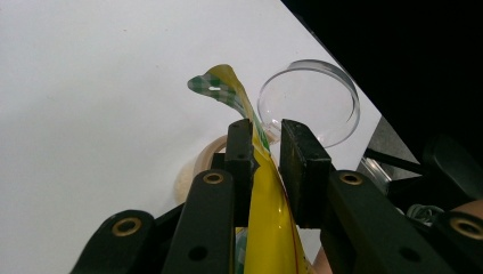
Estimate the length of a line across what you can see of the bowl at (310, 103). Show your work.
Real size ≈ 7.6 cm
Edge pixels: (257, 98), (359, 107)
Apparent size = √((359 − 257)² + (107 − 98)²) = 102 px
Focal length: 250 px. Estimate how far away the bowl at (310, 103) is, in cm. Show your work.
Distance from the camera = focal length × real size ÷ apparent size = 250 × 7.6 ÷ 102 = 18.6 cm
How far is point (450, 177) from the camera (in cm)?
35.5
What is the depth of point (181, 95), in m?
0.310
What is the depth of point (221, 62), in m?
0.353
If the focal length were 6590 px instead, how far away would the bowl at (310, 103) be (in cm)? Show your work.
Distance from the camera = focal length × real size ÷ apparent size = 6590 × 7.6 ÷ 102 = 491.0 cm
